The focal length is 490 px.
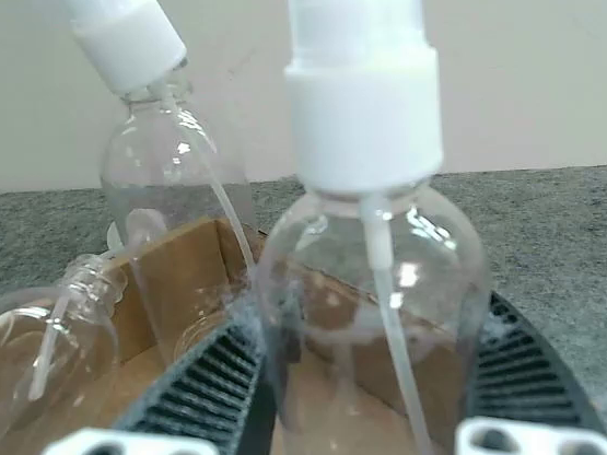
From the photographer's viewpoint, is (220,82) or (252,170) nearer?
(220,82)

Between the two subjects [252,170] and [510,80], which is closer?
[510,80]

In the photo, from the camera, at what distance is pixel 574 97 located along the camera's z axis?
267mm

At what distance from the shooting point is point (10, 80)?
293 mm

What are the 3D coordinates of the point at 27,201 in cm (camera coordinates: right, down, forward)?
(-17.3, -1.6, 31.8)

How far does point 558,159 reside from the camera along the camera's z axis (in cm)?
28.6

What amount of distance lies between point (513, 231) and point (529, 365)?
0.163 meters

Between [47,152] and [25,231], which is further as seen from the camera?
[47,152]

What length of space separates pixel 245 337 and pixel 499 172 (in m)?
0.233

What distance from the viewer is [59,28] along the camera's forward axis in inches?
10.76

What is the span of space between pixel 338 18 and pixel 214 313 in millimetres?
139

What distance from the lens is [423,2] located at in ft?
0.815

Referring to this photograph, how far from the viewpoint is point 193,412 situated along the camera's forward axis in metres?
0.088

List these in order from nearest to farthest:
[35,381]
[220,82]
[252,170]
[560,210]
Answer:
[35,381]
[560,210]
[220,82]
[252,170]

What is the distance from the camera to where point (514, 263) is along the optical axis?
218 millimetres

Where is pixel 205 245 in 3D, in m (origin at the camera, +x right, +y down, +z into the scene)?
(-0.034, 0.006, 0.174)

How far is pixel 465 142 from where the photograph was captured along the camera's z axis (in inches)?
11.29

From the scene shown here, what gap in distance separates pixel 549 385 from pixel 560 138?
9.37 inches

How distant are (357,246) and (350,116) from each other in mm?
23

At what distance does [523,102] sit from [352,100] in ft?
0.775

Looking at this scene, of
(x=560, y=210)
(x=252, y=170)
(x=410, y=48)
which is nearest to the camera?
(x=410, y=48)

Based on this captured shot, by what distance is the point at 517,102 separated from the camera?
0.892 ft

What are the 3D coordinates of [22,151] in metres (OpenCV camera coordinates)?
(-0.177, -0.048, 0.319)
